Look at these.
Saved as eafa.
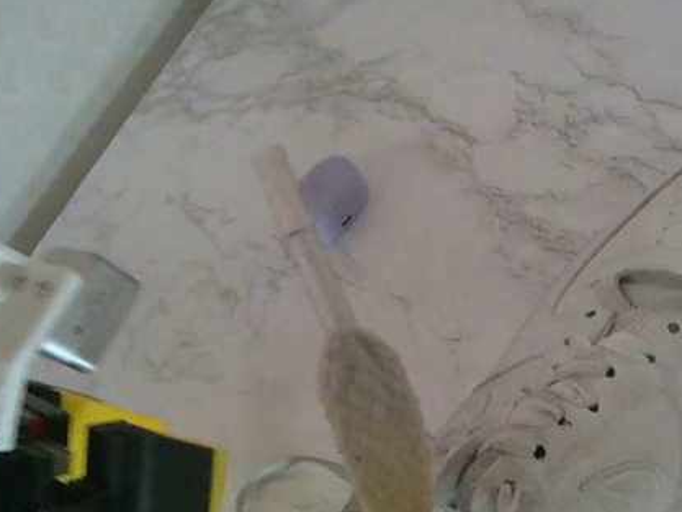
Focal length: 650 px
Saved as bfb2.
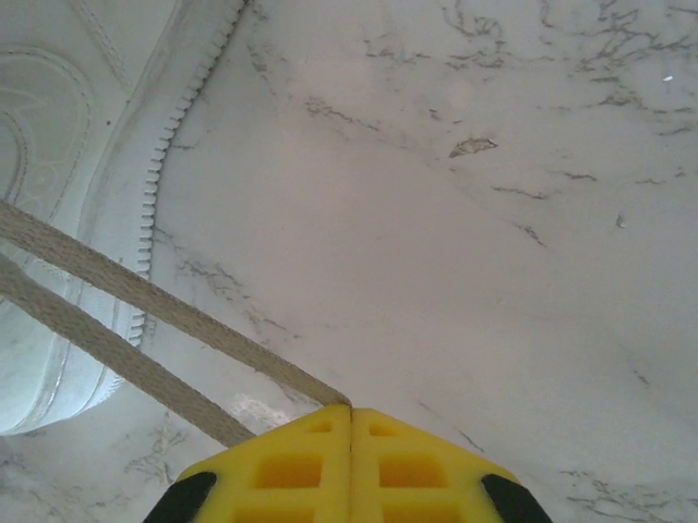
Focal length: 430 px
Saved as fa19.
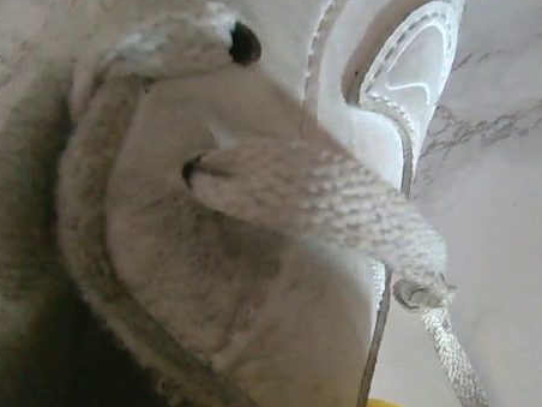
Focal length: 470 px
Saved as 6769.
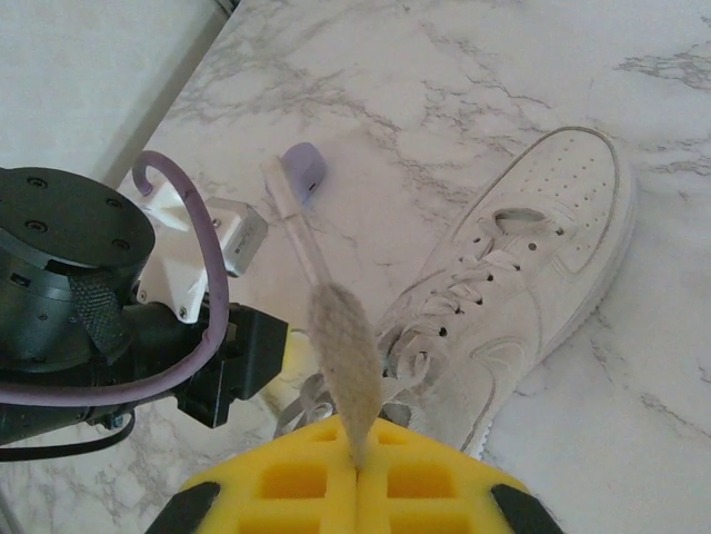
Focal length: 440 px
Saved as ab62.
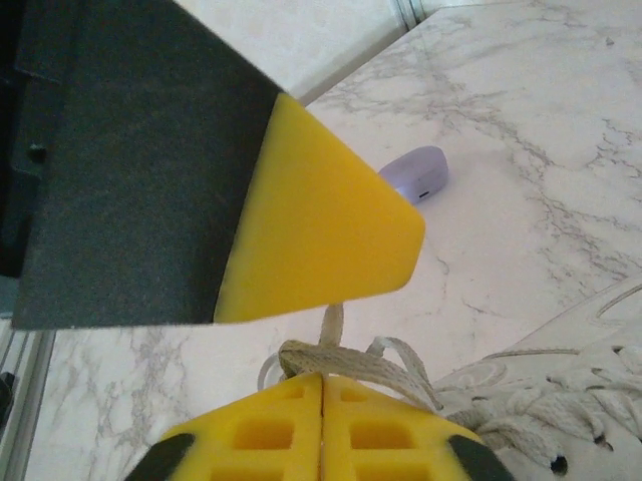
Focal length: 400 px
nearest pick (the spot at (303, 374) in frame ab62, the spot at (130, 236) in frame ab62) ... spot at (130, 236) in frame ab62
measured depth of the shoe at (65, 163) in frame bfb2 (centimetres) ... 13.3
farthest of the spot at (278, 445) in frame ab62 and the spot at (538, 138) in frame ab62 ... spot at (538, 138) in frame ab62
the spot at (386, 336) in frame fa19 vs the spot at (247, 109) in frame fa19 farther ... spot at (386, 336) in frame fa19
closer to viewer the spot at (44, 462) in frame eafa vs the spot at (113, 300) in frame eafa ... spot at (44, 462) in frame eafa
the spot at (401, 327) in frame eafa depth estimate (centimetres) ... 34.3
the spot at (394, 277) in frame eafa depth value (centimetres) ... 36.4
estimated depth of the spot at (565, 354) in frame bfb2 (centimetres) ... 13.1
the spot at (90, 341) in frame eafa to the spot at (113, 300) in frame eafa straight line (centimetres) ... 1.8
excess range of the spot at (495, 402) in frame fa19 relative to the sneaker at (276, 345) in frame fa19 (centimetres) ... 8.6
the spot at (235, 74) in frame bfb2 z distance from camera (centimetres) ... 17.0
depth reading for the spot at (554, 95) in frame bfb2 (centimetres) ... 12.9
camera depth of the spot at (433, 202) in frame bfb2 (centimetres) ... 14.3
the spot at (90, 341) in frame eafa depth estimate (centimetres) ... 25.5
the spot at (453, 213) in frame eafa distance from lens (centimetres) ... 36.6
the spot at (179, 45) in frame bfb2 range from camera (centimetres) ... 15.1
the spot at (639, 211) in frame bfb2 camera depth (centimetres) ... 12.2
